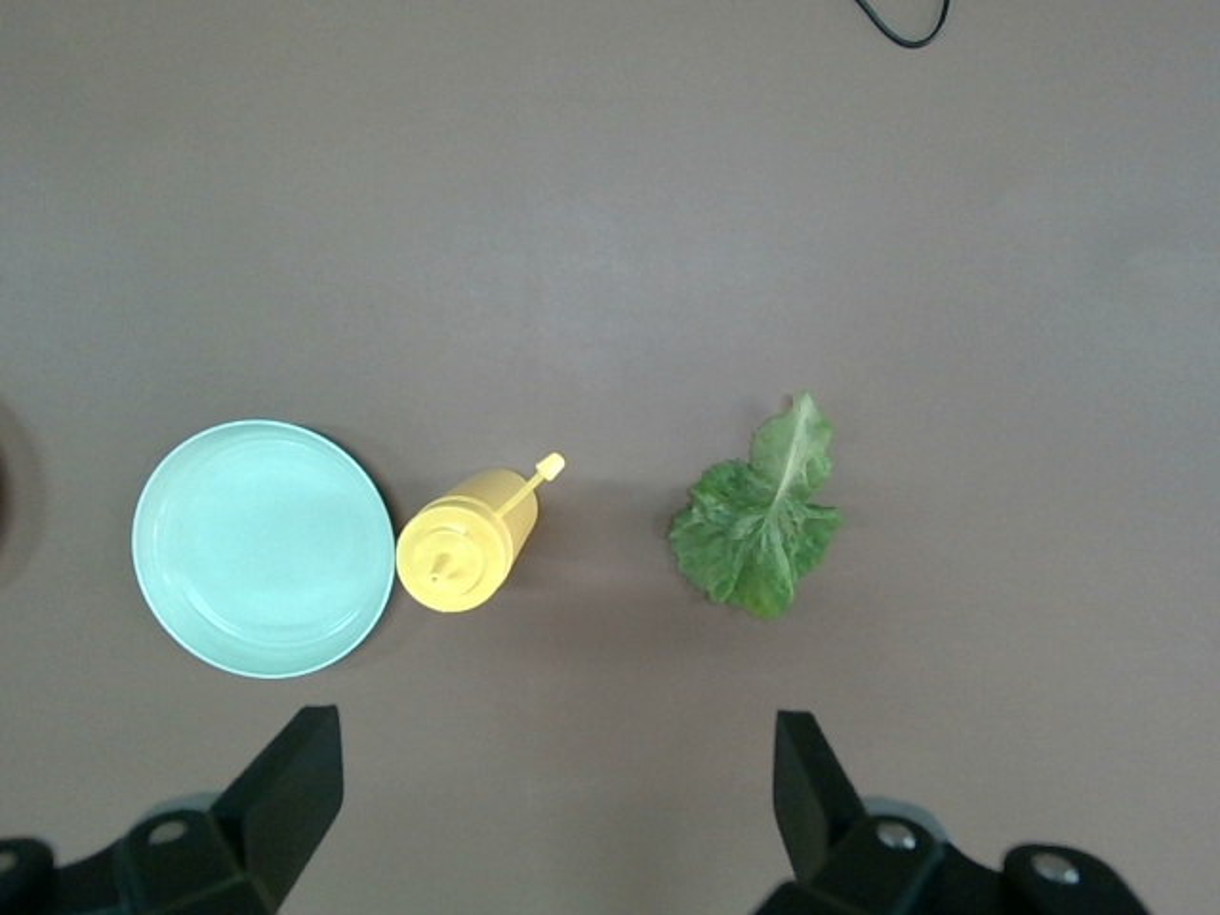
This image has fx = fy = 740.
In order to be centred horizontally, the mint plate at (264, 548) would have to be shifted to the right.
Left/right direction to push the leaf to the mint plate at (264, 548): left.
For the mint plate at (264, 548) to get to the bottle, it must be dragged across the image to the right.
